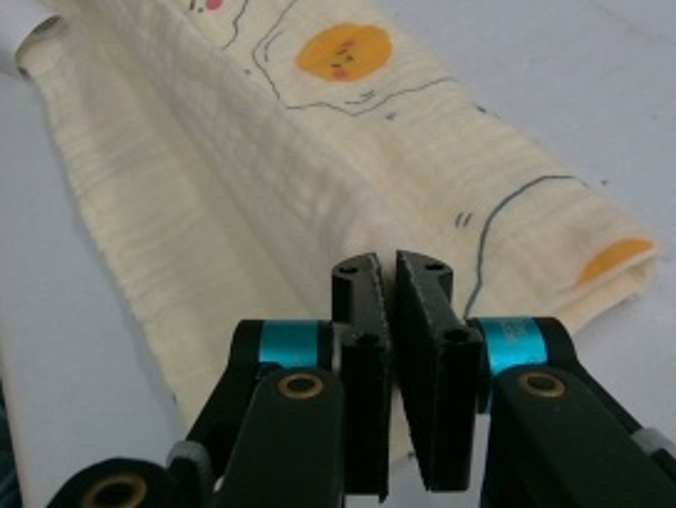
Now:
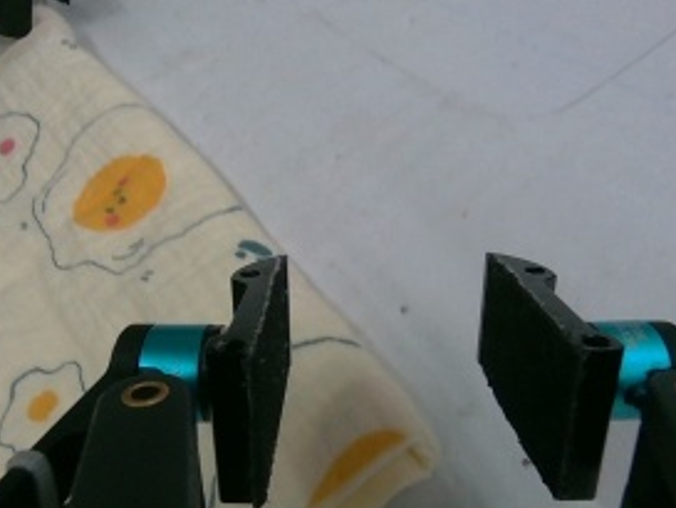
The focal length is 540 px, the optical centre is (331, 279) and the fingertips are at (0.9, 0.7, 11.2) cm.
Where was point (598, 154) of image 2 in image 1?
out of view
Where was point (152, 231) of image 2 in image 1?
[384, 85]
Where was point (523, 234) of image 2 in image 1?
out of view
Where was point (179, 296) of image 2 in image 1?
[425, 134]
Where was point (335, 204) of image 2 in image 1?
[535, 97]
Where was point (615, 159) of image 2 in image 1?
out of view
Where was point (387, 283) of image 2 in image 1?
[588, 161]
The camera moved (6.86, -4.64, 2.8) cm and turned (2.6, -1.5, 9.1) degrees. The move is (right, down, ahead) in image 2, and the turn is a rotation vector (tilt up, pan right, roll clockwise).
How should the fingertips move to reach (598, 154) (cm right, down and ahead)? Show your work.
Match in image 1: out of view, so can't triangulate
Estimated depth ≈ 15.7 cm
Right of the camera = (x - centre x) · depth / focal length = (598 - 331) · 15.7 / 540 = 7.8 cm
Down from the camera = (y - centre y) · depth / focal length = (154 - 279) · 15.7 / 540 = -3.6 cm
From the fingertips = (right, down, depth) - fingertips = (7.8, -3.6, 15.7) - (0.9, 0.7, 11.2) = (6.9, -4.3, 4.5) cm
Is that point where the fingertips would close? no
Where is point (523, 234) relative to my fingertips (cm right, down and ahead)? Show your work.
Match in image 1: out of view, so can't triangulate
Estimated depth ≈ 14.9 cm
Right of the camera = (x - centre x) · depth / focal length = (523 - 331) · 14.9 / 540 = 5.3 cm
Down from the camera = (y - centre y) · depth / focal length = (234 - 279) · 14.9 / 540 = -1.2 cm
From the fingertips = (right, down, depth) - fingertips = (5.3, -1.2, 14.9) - (0.9, 0.7, 11.2) = (4.4, -1.9, 3.7) cm
Is that point where the fingertips would close? no
